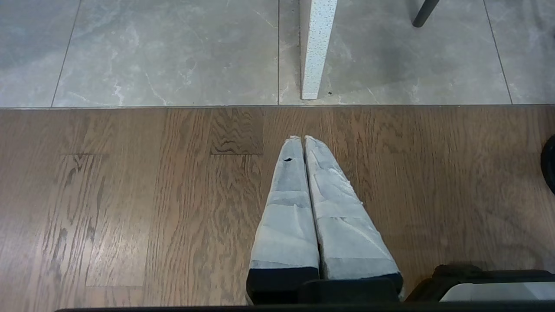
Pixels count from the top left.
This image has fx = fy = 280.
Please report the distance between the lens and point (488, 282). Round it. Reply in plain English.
The distance from the camera to point (488, 282) is 39 centimeters.
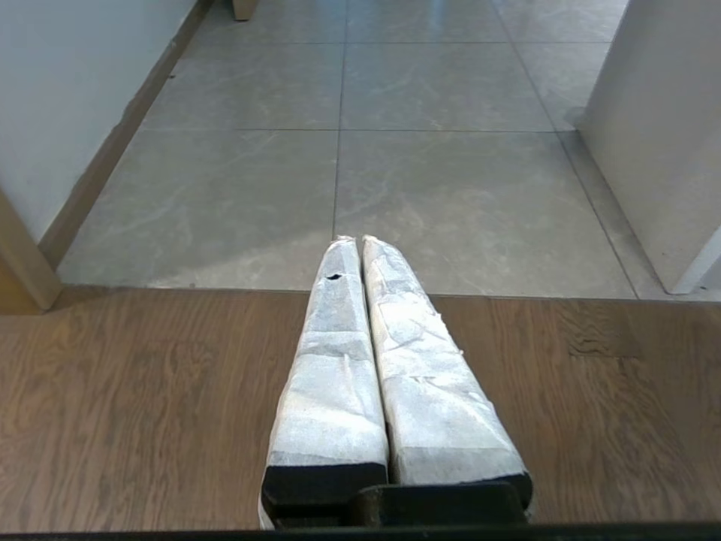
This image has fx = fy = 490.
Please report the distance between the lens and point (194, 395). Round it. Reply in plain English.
The distance from the camera to point (194, 395) is 83 centimeters.
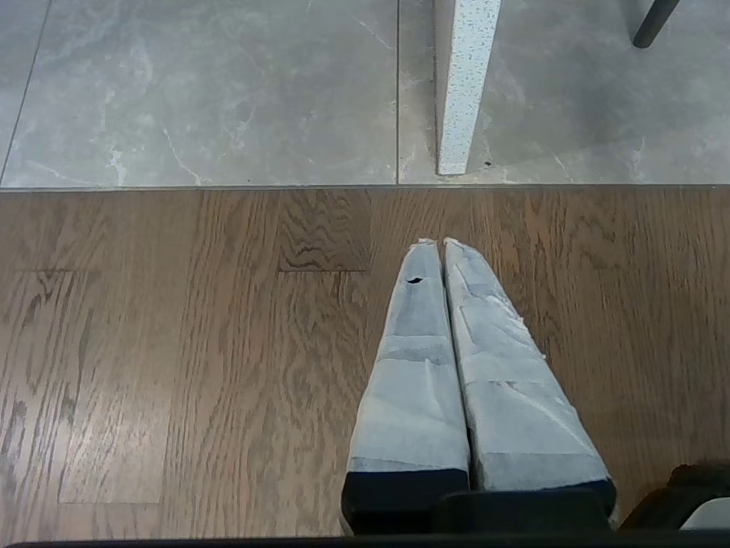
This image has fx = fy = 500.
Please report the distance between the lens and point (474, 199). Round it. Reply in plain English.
The distance from the camera to point (474, 199) is 74 centimeters.
